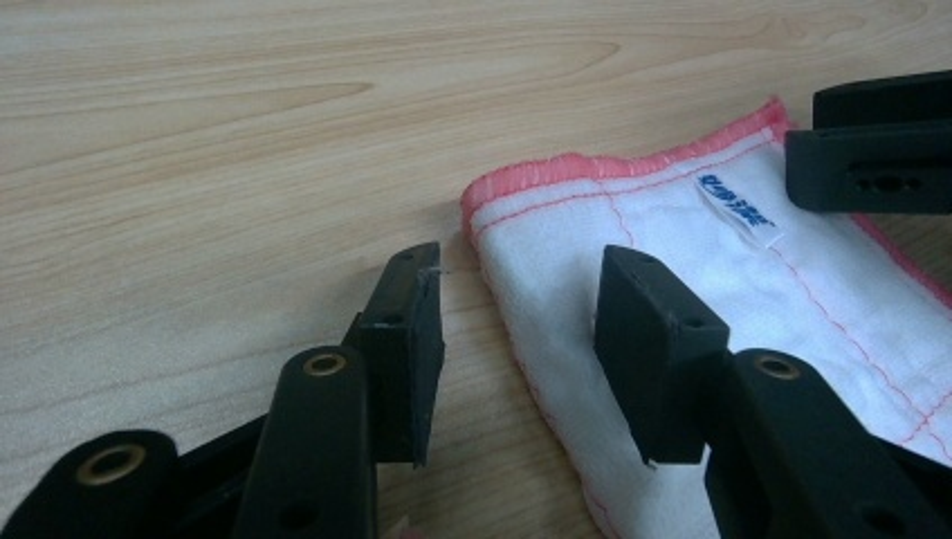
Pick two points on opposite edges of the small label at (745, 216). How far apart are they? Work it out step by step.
Physical size ≈ 2.6 cm
Edges: (702, 178), (772, 241)
Size in the image = √((772 − 702)² + (241 − 178)²) = 94 px
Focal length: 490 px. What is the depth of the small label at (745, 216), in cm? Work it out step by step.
Depth = focal length × physical size ÷ size in the image = 490 × 2.6 ÷ 94 = 13.6 cm
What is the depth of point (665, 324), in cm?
6.9
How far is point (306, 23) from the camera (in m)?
0.15
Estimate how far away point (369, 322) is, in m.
0.07
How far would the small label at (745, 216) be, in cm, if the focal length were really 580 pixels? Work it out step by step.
Depth = focal length × physical size ÷ size in the image = 580 × 2.6 ÷ 94 = 16.0 cm
